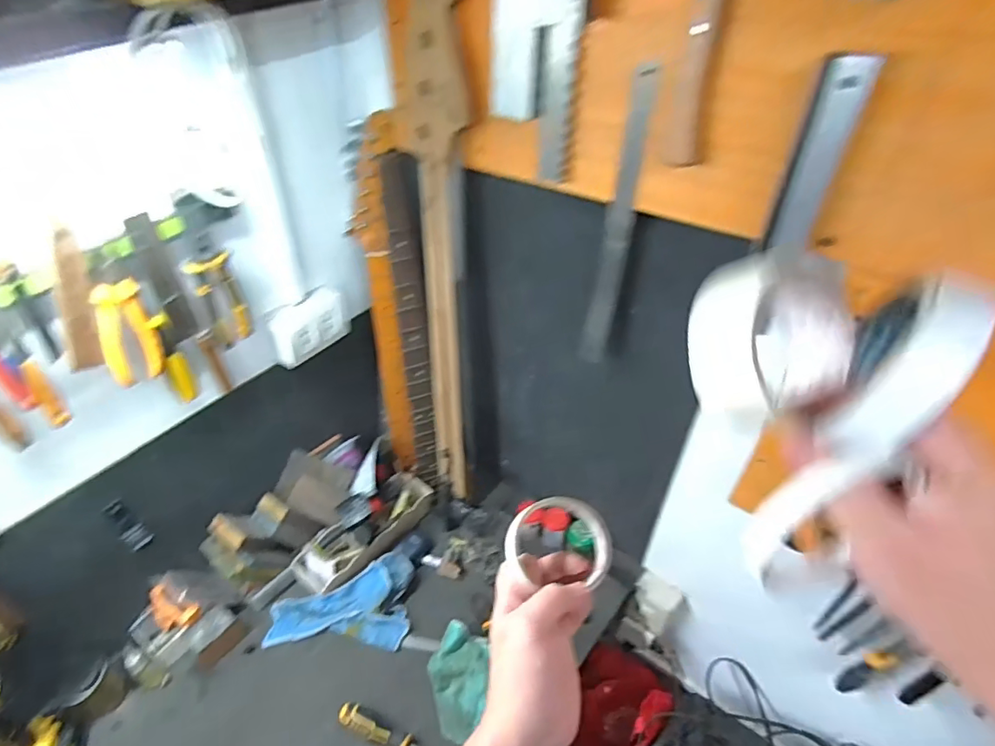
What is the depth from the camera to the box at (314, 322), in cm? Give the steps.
Edge pixels: (273, 346), (345, 306)
Physical size parallel to the image plane ≈ 13.0 cm
Apparent size = √((345 − 273)² + (346 − 306)²) = 82 px
Focal length ≈ 540 px
Distance = focal length × physical size / apparent size = 540 × 13.0 / 82 = 85.6 cm
